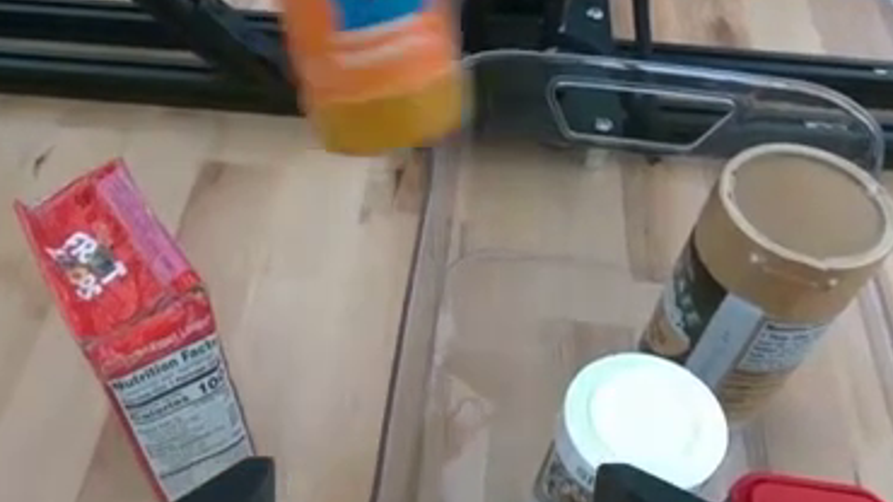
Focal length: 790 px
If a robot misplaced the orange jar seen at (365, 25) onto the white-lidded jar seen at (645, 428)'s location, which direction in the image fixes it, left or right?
left

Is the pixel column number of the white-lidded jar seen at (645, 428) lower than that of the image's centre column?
no

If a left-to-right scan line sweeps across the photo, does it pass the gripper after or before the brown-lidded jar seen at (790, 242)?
before

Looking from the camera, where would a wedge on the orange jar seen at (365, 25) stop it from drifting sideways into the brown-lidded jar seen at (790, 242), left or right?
right

